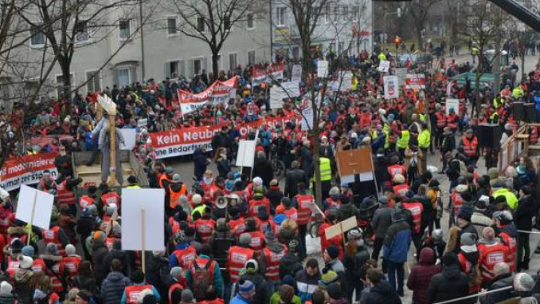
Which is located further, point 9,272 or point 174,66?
point 174,66

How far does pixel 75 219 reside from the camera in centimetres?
1362

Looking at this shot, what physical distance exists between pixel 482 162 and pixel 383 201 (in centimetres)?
1149

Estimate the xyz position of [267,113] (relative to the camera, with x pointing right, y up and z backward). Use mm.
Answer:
(-94, 1280, -24777)

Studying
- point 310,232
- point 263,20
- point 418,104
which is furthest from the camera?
point 263,20

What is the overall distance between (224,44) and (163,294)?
3724 centimetres

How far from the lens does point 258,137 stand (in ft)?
69.5

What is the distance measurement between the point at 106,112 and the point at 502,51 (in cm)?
3264

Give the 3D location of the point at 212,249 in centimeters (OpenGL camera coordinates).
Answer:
(-87, -146, -1123)

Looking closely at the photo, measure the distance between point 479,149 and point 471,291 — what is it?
533 inches

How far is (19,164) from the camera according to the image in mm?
16645

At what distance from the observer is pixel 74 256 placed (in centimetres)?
1094

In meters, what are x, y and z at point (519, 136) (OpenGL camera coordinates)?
(6.68, 0.41, -19.84)

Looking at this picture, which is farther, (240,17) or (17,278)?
(240,17)

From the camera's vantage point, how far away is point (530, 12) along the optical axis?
23.8m

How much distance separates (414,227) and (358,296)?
1.99 m

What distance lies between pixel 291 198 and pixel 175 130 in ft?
18.1

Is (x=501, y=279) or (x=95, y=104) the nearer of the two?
(x=501, y=279)

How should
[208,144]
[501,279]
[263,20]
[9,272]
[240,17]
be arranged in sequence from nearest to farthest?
[501,279]
[9,272]
[208,144]
[240,17]
[263,20]

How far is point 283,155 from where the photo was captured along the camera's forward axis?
827 inches

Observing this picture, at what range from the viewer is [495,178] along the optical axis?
45.6 feet

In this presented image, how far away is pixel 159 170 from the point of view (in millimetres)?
16203

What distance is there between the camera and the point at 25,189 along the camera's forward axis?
1179 cm
